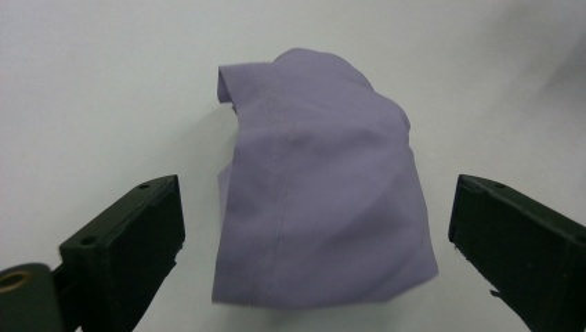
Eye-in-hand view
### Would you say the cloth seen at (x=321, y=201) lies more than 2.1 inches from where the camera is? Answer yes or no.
Yes

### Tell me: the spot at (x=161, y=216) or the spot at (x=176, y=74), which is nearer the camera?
The spot at (x=161, y=216)

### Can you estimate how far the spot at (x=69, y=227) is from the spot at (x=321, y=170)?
About 6 inches

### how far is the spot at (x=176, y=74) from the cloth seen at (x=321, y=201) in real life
About 7 inches

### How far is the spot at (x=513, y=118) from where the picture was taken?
About 9 inches

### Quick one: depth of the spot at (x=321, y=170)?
About 5 inches

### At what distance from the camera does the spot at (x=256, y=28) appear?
About 10 inches

